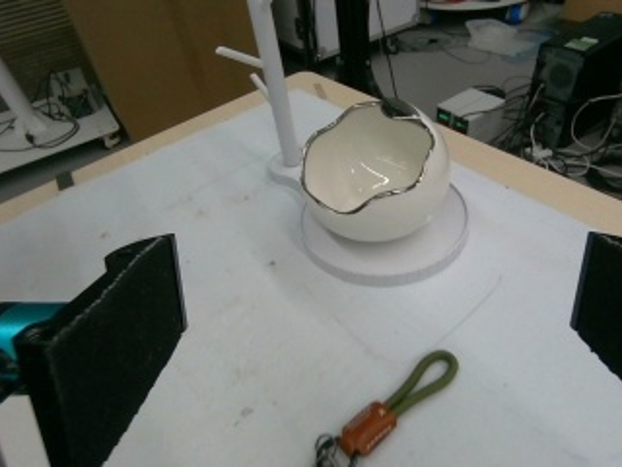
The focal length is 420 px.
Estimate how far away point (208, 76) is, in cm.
195.3
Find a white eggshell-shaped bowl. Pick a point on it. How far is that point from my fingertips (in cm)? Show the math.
Where the fingertips would meet: at (365, 257), depth ~ 11.2 cm
White eggshell-shaped bowl: at (376, 158), depth ~ 42.0 cm
Ahead = object depth - fingertip depth = 42.0 - 11.2 = 30.8 cm
Right of the fingertips ~ 3.5 cm
Down from the fingertips ~ -8.0 cm
Straight-line distance = sqrt(ahead**2 + right**2 + down**2) = sqrt(30.8**2 + 3.5**2 + (-8.0)**2) = 32.0 cm
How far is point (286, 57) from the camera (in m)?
2.454
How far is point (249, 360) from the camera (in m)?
0.334
